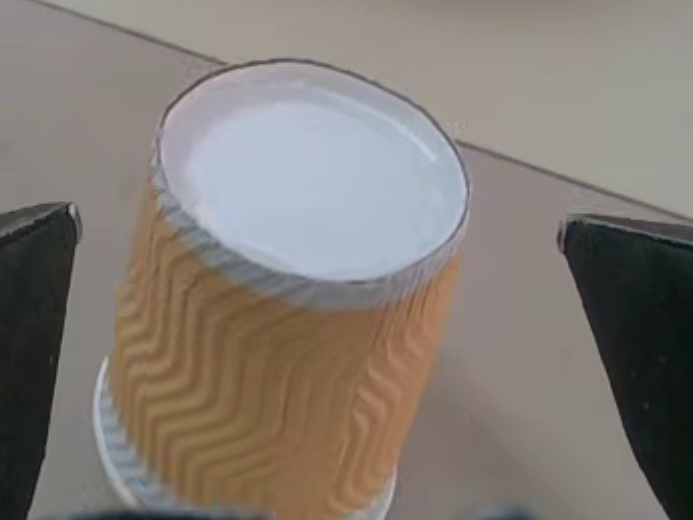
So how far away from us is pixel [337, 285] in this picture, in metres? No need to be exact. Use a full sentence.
Along the camera's viewing axis, pixel [337, 285] is 0.12 metres out.

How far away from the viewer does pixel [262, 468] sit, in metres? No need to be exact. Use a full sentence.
In camera coordinates, pixel [262, 468] has a depth of 0.14 metres.

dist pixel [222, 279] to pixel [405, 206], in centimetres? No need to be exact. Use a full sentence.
A straight line from pixel [222, 279] to pixel [405, 206] would be 3 centimetres long.

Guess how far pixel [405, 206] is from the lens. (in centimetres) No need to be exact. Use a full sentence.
Relative to the camera, pixel [405, 206] sits at a depth of 13 centimetres.

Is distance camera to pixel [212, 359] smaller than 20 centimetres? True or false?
True

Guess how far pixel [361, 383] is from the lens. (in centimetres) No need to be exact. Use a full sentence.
In this image, the depth of pixel [361, 383] is roughly 13 centimetres.

